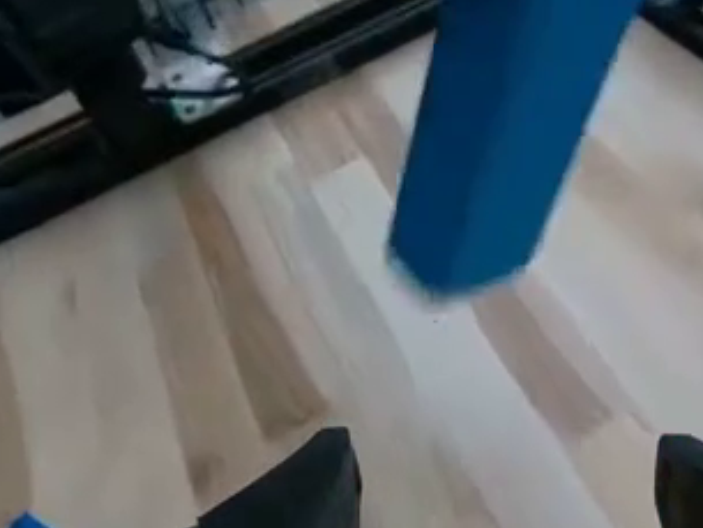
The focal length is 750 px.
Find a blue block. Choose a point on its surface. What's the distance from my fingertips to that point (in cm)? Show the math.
Where the fingertips would meet: pixel (515, 461), depth ~ 10.9 cm
Blue block: pixel (542, 3), depth ~ 8.9 cm
Ahead = object depth - fingertip depth = 8.9 - 10.9 = -2.0 cm
Right of the fingertips ~ 0.1 cm
Down from the fingertips ~ -5.8 cm
Total distance = sqrt(ahead**2 + right**2 + down**2) = sqrt((-2.0)**2 + 0.1**2 + (-5.8)**2) = 6.1 cm
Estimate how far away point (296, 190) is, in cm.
51.7
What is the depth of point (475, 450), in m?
0.364
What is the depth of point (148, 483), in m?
0.398
